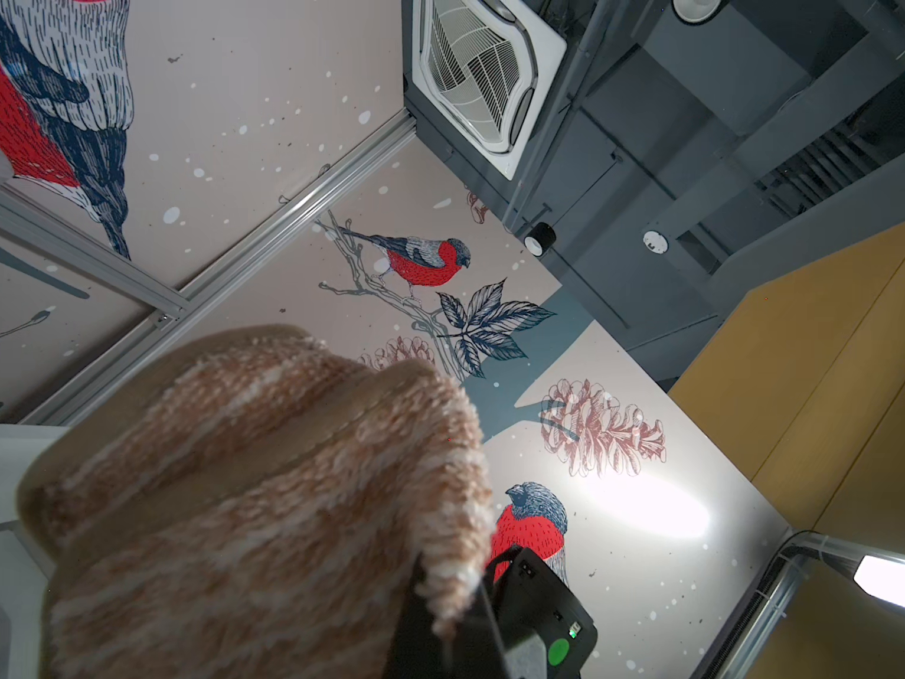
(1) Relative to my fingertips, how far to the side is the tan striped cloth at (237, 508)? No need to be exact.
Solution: Left 5 centimeters
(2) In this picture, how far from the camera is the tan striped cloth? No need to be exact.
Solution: Approximately 10 centimeters
